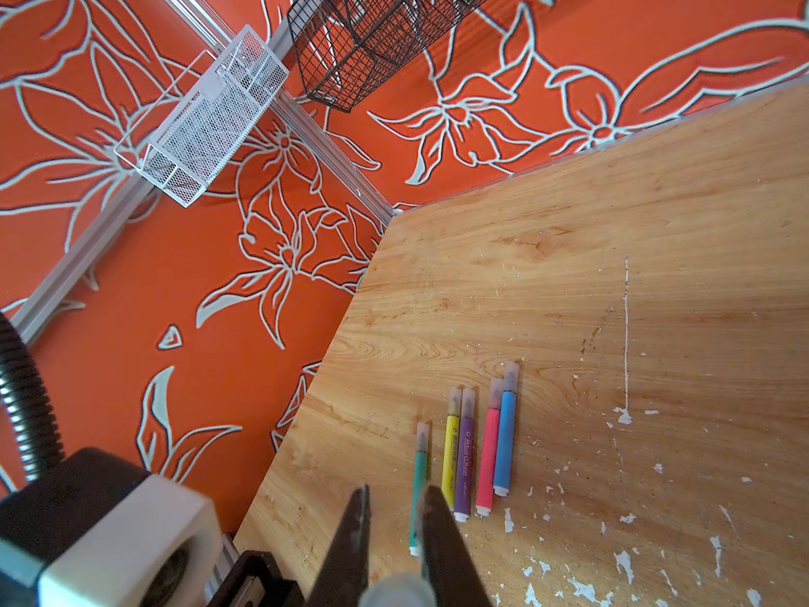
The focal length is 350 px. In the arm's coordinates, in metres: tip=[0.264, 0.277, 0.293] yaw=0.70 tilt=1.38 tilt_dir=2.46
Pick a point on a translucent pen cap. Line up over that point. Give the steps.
Translucent pen cap: pixel (455, 391)
Spot straight below the gripper: (392, 505)
Offset right in the picture: about -0.130 m (as if seen from straight overhead; perspective puts the point's pixel right of the landing spot)
Offset up in the picture: about 0.226 m
Picture right, in the arm's axes = (cos(yaw), sin(yaw)) = (cos(0.70), sin(0.70)) = (0.765, 0.644)
Picture up, in the arm's axes = (-sin(yaw), cos(yaw)) = (-0.644, 0.765)
Move = offset right * picture right + offset up * picture up = -0.130 * (0.765, 0.644) + 0.226 * (-0.644, 0.765) = (-0.245, 0.089) m
Goal = tip + move = (0.264, 0.277) + (-0.245, 0.089) = (0.019, 0.366) m
Distance to move = sqrt((-0.245)^2 + 0.089^2) = 0.261 m
Lined up before the move (within 0.02 m)? 0.261 >= 0.02, so no
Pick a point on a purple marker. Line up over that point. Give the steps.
Purple marker: pixel (465, 446)
Spot straight below the gripper: (392, 505)
Offset right in the picture: about -0.126 m (as if seen from straight overhead; perspective puts the point's pixel right of the landing spot)
Offset up in the picture: about 0.156 m
Picture right, in the arm's axes = (cos(yaw), sin(yaw)) = (cos(0.70), sin(0.70)) = (0.765, 0.644)
Picture up, in the arm's axes = (-sin(yaw), cos(yaw)) = (-0.644, 0.765)
Move = offset right * picture right + offset up * picture up = -0.126 * (0.765, 0.644) + 0.156 * (-0.644, 0.765) = (-0.197, 0.038) m
Goal = tip + move = (0.264, 0.277) + (-0.197, 0.038) = (0.067, 0.315) m
Distance to move = sqrt((-0.197)^2 + 0.038^2) = 0.201 m
Lined up before the move (within 0.02 m)? 0.201 >= 0.02, so no
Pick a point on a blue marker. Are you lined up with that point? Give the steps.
Blue marker: pixel (507, 415)
Spot straight below the gripper: (392, 505)
Offset right in the picture: about -0.071 m (as if seen from straight overhead; perspective puts the point's pixel right of the landing spot)
Offset up in the picture: about 0.169 m
Picture right, in the arm's axes = (cos(yaw), sin(yaw)) = (cos(0.70), sin(0.70)) = (0.765, 0.644)
Picture up, in the arm's axes = (-sin(yaw), cos(yaw)) = (-0.644, 0.765)
Move = offset right * picture right + offset up * picture up = -0.071 * (0.765, 0.644) + 0.169 * (-0.644, 0.765) = (-0.163, 0.084) m
Goal = tip + move = (0.264, 0.277) + (-0.163, 0.084) = (0.101, 0.361) m
Distance to move = sqrt((-0.163)^2 + 0.084^2) = 0.183 m
Lined up (within 0.02 m)? 0.183 >= 0.02, so no
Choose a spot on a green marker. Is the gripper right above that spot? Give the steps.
Green marker: pixel (424, 426)
Spot straight below the gripper: (392, 505)
Offset right in the picture: about -0.184 m (as if seen from straight overhead; perspective puts the point's pixel right of the landing spot)
Offset up in the picture: about 0.202 m
Picture right, in the arm's axes = (cos(yaw), sin(yaw)) = (cos(0.70), sin(0.70)) = (0.765, 0.644)
Picture up, in the arm's axes = (-sin(yaw), cos(yaw)) = (-0.644, 0.765)
Move = offset right * picture right + offset up * picture up = -0.184 * (0.765, 0.644) + 0.202 * (-0.644, 0.765) = (-0.271, 0.036) m
Goal = tip + move = (0.264, 0.277) + (-0.271, 0.036) = (-0.007, 0.313) m
Distance to move = sqrt((-0.271)^2 + 0.036^2) = 0.273 m
Lined up (within 0.02 m)? 0.273 >= 0.02, so no
